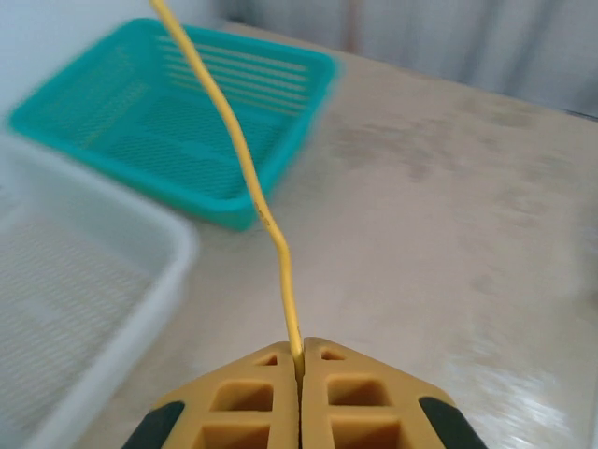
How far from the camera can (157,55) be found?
56.3 centimetres

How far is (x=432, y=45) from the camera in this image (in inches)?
24.44

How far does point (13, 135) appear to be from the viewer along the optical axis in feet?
1.38

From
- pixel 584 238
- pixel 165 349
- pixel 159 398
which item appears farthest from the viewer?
pixel 584 238

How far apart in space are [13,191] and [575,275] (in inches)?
26.56

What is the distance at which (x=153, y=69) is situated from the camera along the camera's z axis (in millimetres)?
575

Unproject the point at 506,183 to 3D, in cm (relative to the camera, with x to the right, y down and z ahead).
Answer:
(26.8, -4.9, 45.8)

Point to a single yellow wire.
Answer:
(250,183)

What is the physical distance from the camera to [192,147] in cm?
52.8

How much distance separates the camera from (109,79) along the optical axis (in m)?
0.53

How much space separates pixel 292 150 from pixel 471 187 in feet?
0.79

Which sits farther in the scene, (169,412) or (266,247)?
(266,247)

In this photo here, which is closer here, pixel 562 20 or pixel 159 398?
pixel 159 398

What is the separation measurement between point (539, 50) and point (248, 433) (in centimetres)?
67.7

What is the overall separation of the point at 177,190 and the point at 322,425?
12.81 inches

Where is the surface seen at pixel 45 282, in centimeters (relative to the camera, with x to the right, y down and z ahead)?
(-29.0, 7.0, 41.8)

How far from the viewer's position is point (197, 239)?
1.456 ft

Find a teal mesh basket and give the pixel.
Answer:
(188, 112)

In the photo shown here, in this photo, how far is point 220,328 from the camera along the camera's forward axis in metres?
0.38
